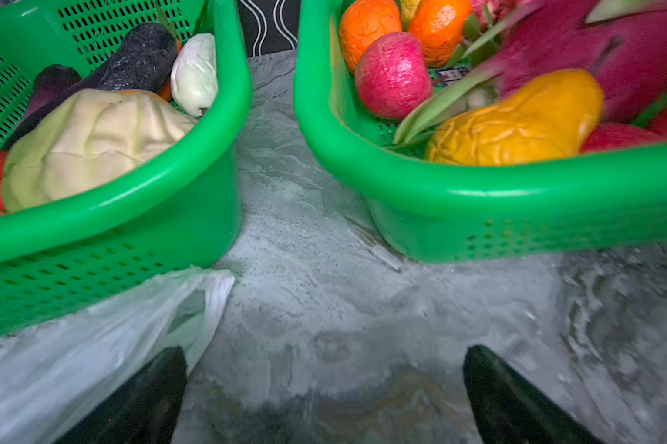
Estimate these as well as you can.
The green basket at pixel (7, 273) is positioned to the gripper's left.
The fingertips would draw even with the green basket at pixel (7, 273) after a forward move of 4 centimeters.
